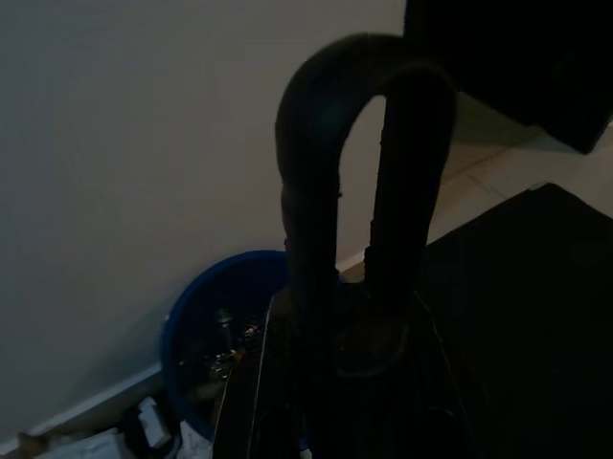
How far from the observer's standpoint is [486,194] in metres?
0.951

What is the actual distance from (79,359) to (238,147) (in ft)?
1.355

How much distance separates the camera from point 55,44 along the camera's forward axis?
32.6 cm

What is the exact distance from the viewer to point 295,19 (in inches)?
16.45

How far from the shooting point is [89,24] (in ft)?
1.080

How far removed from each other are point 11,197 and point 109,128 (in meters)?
0.119

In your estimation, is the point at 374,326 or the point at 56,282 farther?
the point at 56,282

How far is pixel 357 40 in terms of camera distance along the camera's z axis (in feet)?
0.207

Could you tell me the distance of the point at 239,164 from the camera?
0.500 meters

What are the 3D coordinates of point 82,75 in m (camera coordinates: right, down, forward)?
(-0.203, -0.136, 0.351)

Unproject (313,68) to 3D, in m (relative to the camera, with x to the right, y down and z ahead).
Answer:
(0.001, -0.025, 0.062)

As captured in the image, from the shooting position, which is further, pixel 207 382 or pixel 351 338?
pixel 207 382

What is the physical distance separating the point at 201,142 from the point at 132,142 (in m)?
0.075

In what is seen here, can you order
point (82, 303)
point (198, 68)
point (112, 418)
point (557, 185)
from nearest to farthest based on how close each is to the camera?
point (198, 68), point (82, 303), point (112, 418), point (557, 185)

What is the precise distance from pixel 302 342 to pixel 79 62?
37.7 cm

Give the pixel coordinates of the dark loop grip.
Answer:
(359, 143)

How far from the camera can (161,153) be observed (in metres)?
0.438

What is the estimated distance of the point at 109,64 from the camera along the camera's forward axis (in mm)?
356
